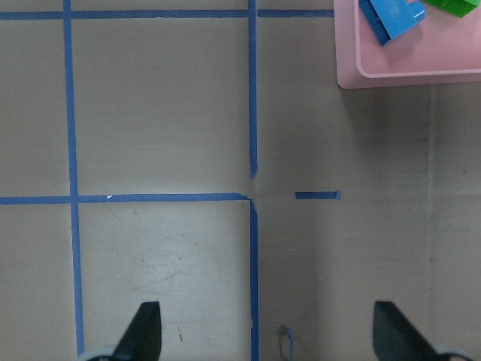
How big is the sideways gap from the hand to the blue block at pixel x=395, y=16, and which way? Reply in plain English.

Lining my fingers up with the blue block at pixel x=395, y=16 takes a sideways move of 172 millimetres right.

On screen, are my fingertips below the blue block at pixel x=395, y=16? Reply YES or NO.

YES.

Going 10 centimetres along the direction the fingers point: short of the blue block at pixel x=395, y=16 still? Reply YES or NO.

YES

